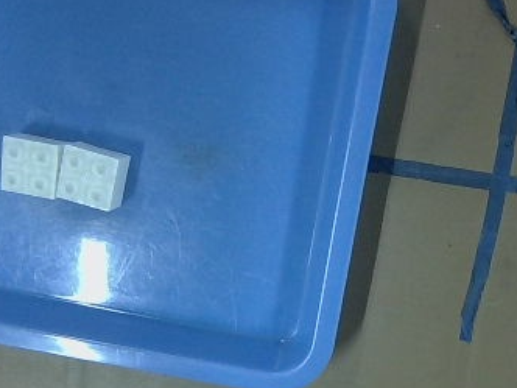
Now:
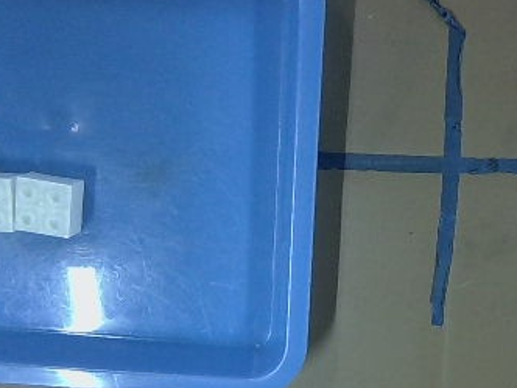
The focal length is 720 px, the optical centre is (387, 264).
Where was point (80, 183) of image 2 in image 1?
[126, 158]
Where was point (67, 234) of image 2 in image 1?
[107, 207]
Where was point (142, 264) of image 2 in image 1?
[178, 245]
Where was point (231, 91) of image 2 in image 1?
[288, 83]
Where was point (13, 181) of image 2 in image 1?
[60, 148]
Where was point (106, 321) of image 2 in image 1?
[134, 299]
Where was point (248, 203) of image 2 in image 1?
[291, 197]
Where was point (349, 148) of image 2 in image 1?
[399, 154]
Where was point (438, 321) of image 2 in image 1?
[466, 337]
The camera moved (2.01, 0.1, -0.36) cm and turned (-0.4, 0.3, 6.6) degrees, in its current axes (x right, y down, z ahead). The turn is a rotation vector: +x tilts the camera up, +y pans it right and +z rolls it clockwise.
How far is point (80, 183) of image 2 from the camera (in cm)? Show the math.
In image 1: (126, 158)
Lens distortion: small
Corrected for the turn = (126, 158) rotated by (0.4, -0.3, -6.6) degrees = (111, 184)
Disparity in x = 111 - 80 = 31 px
Pixels from centre = 111 - 387 = -276 px
Depth = (focal length * move right - pixels from centre * move ahead) / disparity = (720 * 2.01 - (-276) * (-0.36)) / 31 = (1447.2 - 99.36) / 31 = 1347.84 / 31 = 43.5 cm
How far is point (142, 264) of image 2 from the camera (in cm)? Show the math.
In image 1: (178, 245)
Lens distortion: small
Corrected for the turn = (178, 245) rotated by (0.4, -0.3, -6.6) degrees = (173, 264)
Disparity in x = 173 - 142 = 31 px
Pixels from centre = 173 - 387 = -214 px
Depth = (focal length * move right - pixels from centre * move ahead) / disparity = (720 * 2.01 - (-214) * (-0.36)) / 31 = (1447.2 - 77.04) / 31 = 1370.16 / 31 = 44.2 cm
